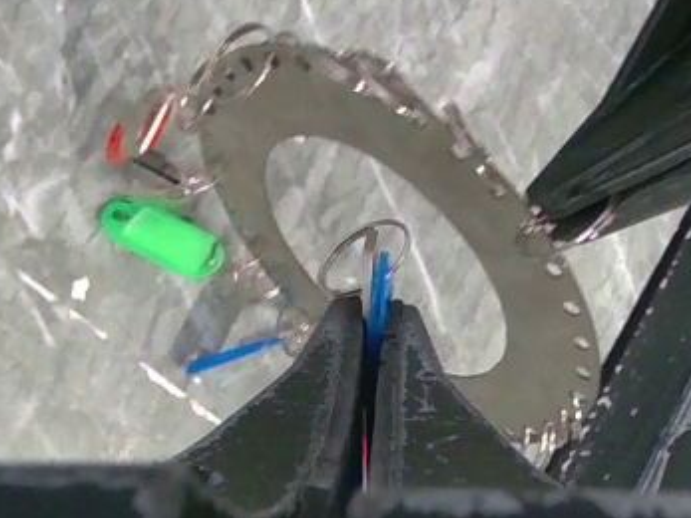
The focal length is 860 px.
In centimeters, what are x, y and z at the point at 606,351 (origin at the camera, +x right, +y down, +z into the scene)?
(15.0, 5.3, 48.4)

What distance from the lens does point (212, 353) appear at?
1.192 ft

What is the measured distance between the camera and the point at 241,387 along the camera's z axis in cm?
37.1

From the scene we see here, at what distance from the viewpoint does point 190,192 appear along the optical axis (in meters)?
0.352

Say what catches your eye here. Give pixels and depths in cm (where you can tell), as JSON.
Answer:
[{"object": "green tag", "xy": [160, 238], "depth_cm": 33.2}, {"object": "keyring", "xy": [265, 122]}, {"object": "red tag", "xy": [118, 142], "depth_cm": 32.3}]

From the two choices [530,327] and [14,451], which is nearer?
[530,327]

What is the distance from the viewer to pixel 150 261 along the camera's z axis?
0.347 meters

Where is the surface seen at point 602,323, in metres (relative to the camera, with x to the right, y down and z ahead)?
(0.147, 0.037, 0.481)

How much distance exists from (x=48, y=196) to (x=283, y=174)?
0.097 meters

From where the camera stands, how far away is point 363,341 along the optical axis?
0.399 feet

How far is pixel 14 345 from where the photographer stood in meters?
0.325

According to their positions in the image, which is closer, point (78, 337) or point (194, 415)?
point (78, 337)

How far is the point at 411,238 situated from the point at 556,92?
0.123 metres

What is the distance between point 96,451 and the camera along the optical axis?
0.343m

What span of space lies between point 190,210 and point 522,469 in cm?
28.6

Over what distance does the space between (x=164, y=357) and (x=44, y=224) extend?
0.070m

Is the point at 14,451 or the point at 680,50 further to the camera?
the point at 14,451

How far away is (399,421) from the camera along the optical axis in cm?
9.2
